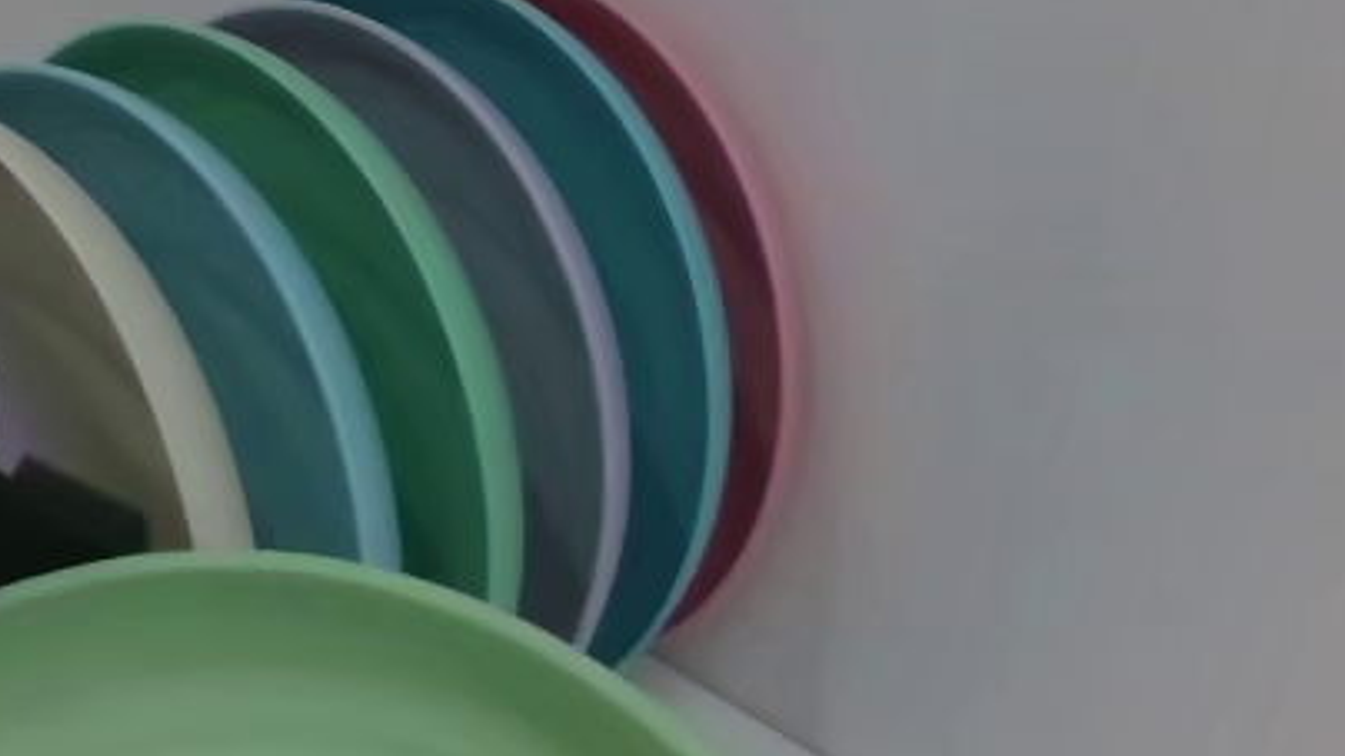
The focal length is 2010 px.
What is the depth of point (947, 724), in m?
0.504
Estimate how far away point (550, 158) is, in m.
0.474
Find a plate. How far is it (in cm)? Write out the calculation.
Location: (371, 234)
Opposite edges: (170, 28), (521, 538)
Size in the image = √((521 − 170)² + (538 − 28)²) = 619 px
Actual size ≈ 13.7 cm
Depth = focal length × actual size ÷ size in the image = 2010 × 13.7 ÷ 619 = 44.5 cm
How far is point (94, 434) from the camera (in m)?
0.384
